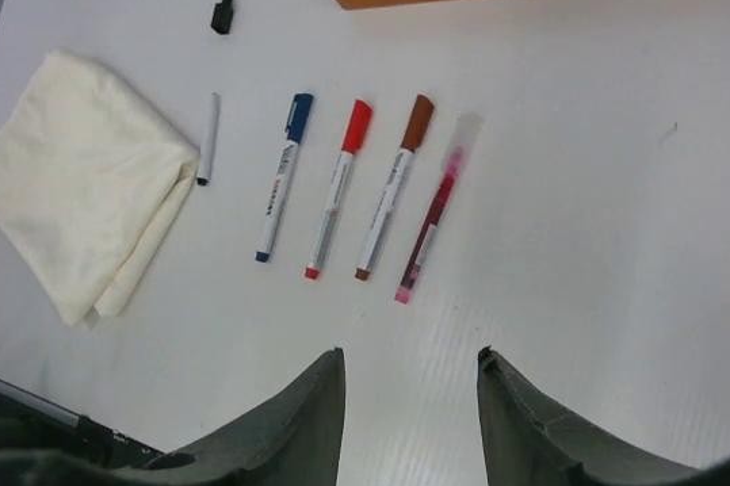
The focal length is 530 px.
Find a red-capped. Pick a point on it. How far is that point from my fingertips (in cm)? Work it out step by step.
Where the fingertips would meet: at (410, 356), depth ~ 14.9 cm
Red-capped: at (360, 118), depth ~ 39.8 cm
Ahead = object depth - fingertip depth = 39.8 - 14.9 = 24.9 cm
Right of the fingertips ~ -4.0 cm
Down from the fingertips ~ -15.1 cm
Distance = sqrt(ahead**2 + right**2 + down**2) = sqrt(24.9**2 + (-4.0)**2 + (-15.1)**2) = 29.4 cm
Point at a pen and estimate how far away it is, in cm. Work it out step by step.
Location: (301, 106)
Edges: (259, 261), (305, 93)
Size in the image = sqrt((305 - 259)**2 + (261 - 93)**2) = 174 px
True size ~ 13.9 cm
Depth = focal length * true size / size in the image = 530 * 13.9 / 174 = 42.3 cm
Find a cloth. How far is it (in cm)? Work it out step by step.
Location: (90, 173)
Edges: (28, 265), (141, 98)
Size in the image = sqrt((141 - 28)**2 + (265 - 98)**2) = 202 px
True size ~ 19.0 cm
Depth = focal length * true size / size in the image = 530 * 19.0 / 202 = 49.9 cm
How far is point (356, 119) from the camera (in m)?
0.40
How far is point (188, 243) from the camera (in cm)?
45.4
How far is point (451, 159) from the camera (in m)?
0.37
